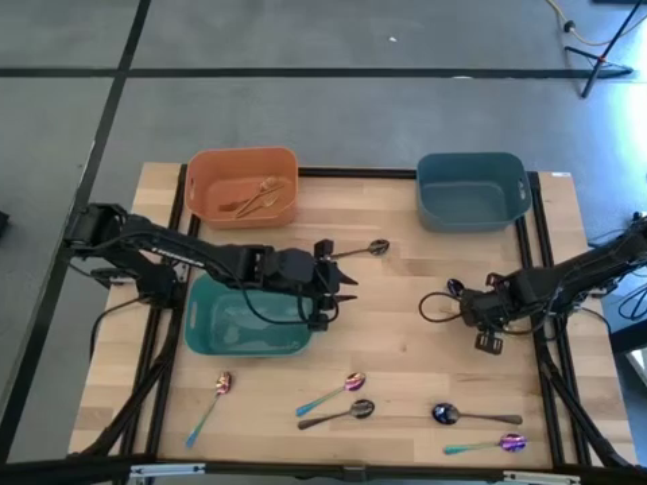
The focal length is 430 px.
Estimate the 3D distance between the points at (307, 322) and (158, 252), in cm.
30.6
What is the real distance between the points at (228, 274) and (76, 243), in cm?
23.9
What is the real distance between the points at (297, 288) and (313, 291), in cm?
3.4
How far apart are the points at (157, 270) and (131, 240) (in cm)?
24.5
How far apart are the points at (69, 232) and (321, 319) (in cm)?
44.5
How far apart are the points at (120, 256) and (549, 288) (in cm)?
77.0
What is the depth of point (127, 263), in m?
0.792
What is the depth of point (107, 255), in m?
0.690
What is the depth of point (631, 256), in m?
0.691
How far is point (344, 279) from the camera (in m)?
0.878
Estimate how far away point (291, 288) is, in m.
0.808
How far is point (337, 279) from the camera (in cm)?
79.7
